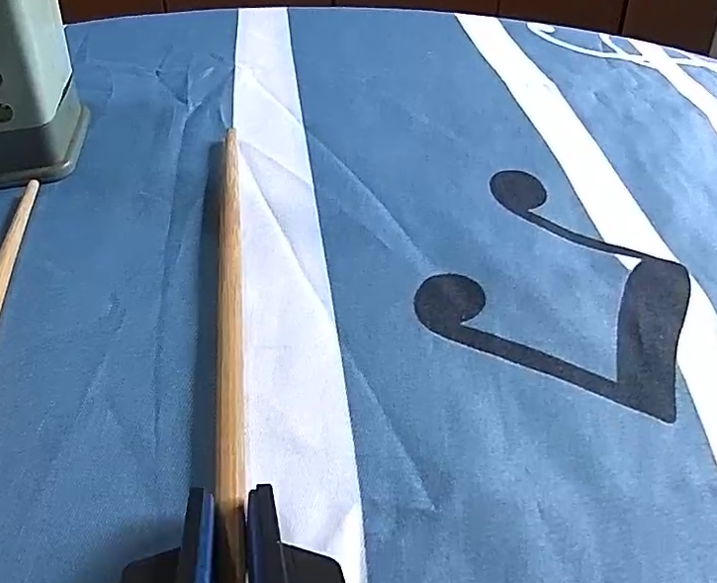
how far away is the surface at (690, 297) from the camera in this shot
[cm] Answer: Roughly 19.1 cm
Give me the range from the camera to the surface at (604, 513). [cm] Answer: Roughly 13.3 cm
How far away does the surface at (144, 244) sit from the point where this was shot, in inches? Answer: Roughly 7.2 in
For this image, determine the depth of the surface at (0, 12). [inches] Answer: Roughly 6.1 in
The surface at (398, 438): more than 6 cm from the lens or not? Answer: Yes
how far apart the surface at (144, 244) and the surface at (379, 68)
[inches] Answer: Roughly 6.3 in
